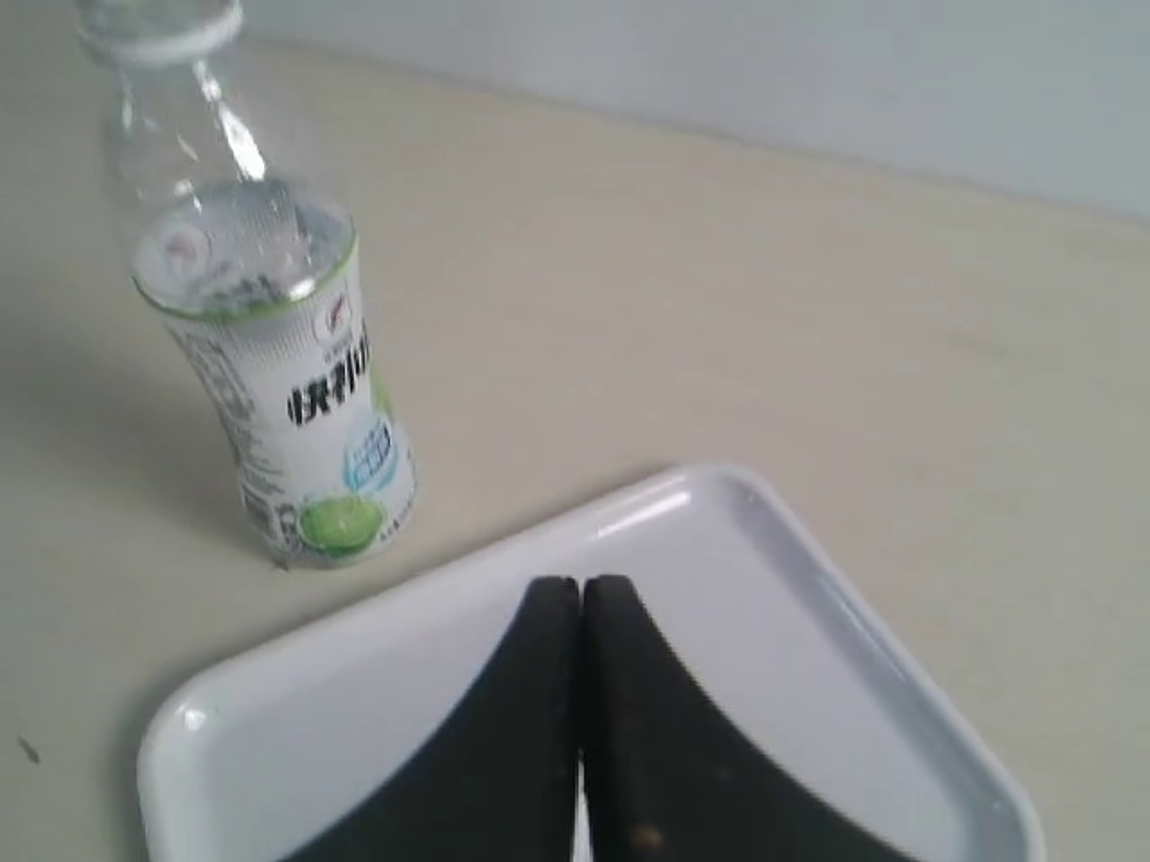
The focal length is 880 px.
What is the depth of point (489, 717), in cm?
8.2
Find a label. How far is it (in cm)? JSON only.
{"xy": [320, 453], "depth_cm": 32.6}
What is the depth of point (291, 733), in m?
0.323
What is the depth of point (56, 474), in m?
0.411
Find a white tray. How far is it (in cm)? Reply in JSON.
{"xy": [293, 728], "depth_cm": 32.4}
